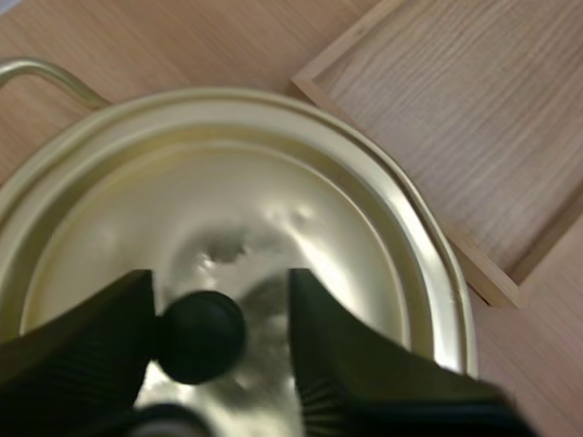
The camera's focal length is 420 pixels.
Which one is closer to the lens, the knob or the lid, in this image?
the knob
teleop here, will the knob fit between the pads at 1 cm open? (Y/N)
N
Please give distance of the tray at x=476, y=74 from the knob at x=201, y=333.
about 21 cm
